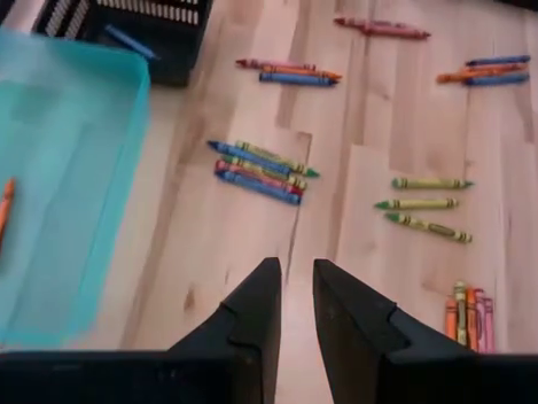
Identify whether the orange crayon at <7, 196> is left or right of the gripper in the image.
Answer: I'm going with left.
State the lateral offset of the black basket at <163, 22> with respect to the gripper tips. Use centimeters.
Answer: About 12.8 centimeters to the left, I think.
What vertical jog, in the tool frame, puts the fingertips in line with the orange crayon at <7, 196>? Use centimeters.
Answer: Go 4.8 centimeters down.
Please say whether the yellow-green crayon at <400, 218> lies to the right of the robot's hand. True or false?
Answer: True
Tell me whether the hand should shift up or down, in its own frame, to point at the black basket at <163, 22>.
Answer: The gripper should go up.
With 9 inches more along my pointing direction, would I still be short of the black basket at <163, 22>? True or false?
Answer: True
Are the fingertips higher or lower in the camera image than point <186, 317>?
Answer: The fingertips are higher in the camera image.
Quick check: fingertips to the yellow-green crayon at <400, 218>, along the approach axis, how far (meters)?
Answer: 0.257 meters forward.
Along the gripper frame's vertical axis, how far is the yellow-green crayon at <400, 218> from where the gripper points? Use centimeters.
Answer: Move the gripper 8.2 centimeters down.
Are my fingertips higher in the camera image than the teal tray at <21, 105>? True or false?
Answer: False.
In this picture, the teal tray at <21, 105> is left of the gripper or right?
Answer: The answer is left.
